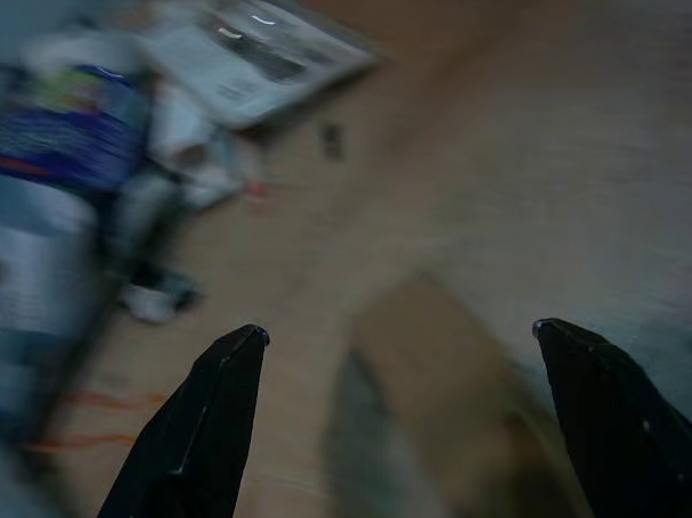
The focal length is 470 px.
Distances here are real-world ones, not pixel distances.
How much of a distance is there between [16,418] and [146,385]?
4.5 centimetres

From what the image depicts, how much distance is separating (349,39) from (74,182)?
197 millimetres

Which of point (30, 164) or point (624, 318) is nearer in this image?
point (624, 318)

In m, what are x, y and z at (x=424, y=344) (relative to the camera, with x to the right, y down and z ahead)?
(0.028, 0.030, 0.163)

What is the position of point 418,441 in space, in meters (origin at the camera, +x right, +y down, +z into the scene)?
(0.023, 0.057, 0.143)

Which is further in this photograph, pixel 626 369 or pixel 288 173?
pixel 288 173

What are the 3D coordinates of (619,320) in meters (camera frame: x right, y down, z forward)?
(0.090, 0.020, 0.151)

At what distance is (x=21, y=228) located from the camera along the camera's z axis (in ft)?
0.667

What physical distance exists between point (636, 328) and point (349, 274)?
106mm

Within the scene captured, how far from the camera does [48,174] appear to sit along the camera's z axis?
22.0 cm

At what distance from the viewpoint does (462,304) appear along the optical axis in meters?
0.169

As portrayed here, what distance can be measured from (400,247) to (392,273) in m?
0.014

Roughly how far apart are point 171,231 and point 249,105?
83 mm

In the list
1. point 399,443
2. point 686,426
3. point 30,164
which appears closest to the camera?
point 686,426

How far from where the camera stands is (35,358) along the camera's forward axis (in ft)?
0.612

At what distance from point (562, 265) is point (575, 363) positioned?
0.290ft

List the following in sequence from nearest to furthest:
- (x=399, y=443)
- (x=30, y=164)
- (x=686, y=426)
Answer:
(x=686, y=426) → (x=399, y=443) → (x=30, y=164)

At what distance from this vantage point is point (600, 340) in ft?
0.295

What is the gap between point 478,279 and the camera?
0.176 metres

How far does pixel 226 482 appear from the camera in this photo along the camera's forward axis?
0.079 meters

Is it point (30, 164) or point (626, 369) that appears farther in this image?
point (30, 164)

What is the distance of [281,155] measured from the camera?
267 mm

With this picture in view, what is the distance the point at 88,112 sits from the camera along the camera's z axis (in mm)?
247
